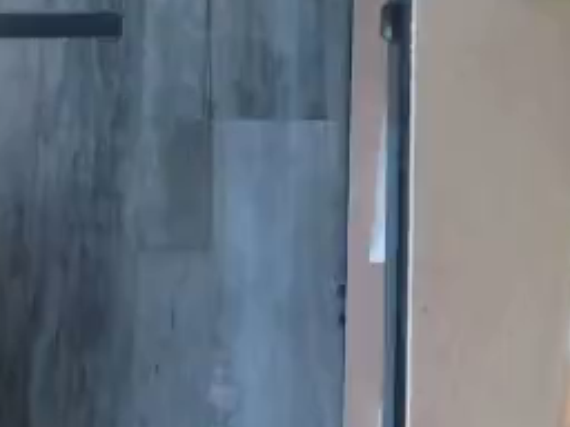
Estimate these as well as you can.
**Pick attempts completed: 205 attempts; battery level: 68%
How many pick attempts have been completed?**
205 attempts

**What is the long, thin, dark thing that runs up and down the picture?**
A dark bar or rail

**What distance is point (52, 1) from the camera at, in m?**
1.029 m.

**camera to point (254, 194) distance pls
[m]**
0.995 m.

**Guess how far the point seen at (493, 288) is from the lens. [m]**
0.264 m.

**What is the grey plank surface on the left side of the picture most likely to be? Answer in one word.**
Floor

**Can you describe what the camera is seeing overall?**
The view shows a blurry grey, wood-look plank surface filling the left and middle. On the right is a plain tan surface, with a narrow pinkish strip and a long dark bar running up and down between the two. A short dark bar also pokes in at the top left.

